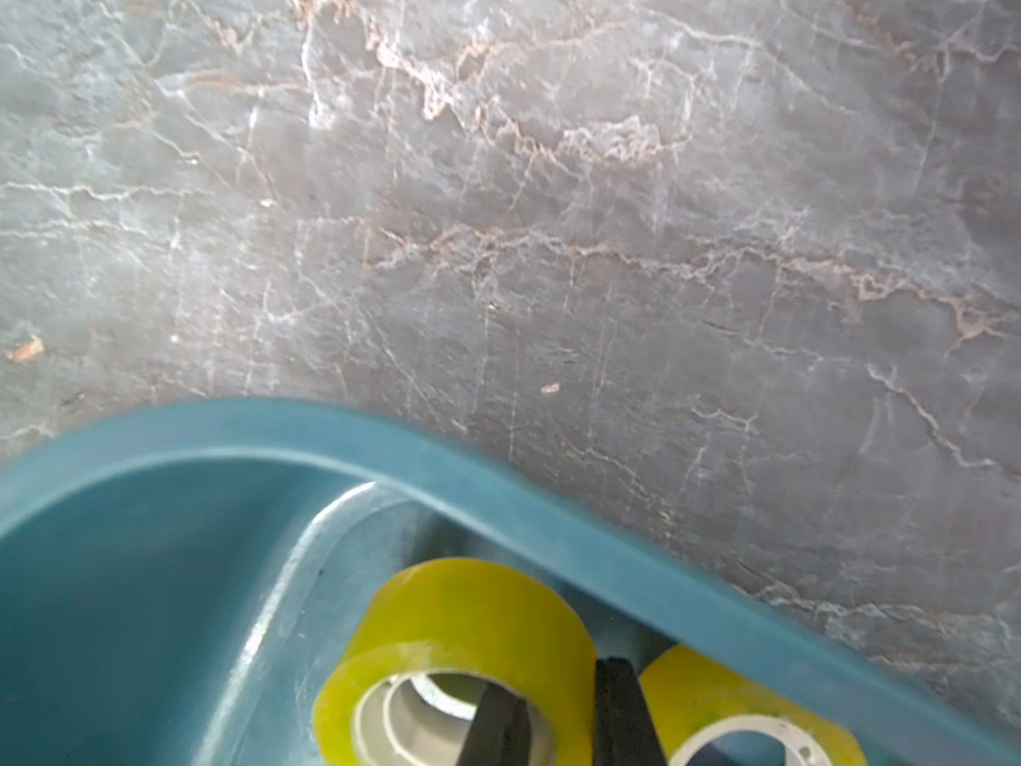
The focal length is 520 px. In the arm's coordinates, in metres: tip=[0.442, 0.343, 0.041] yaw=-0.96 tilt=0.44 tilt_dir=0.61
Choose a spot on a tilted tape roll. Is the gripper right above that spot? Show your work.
Tilted tape roll: pixel (468, 608)
Spot straight below the gripper: (560, 711)
Error right in the image: about -0.015 m
Error up in the image: about 0.022 m
Image right, in the arm's axes = (cos(yaw), sin(yaw)) = (cos(-0.96), sin(-0.96)) = (0.574, -0.819)
Image up, in the arm's axes = (-sin(yaw), cos(yaw)) = (0.819, 0.574)
Move = error right * image right + error up * image up = -0.015 * (0.574, -0.819) + 0.022 * (0.819, 0.574) = (0.009, 0.025) m
Target = tip + move = (0.442, 0.343) + (0.009, 0.025) = (0.451, 0.368) m
Length of the move = sqrt(0.009^2 + 0.025^2) = 0.027 m
Lined up (within 0.02 m)? 0.027 >= 0.02, so no
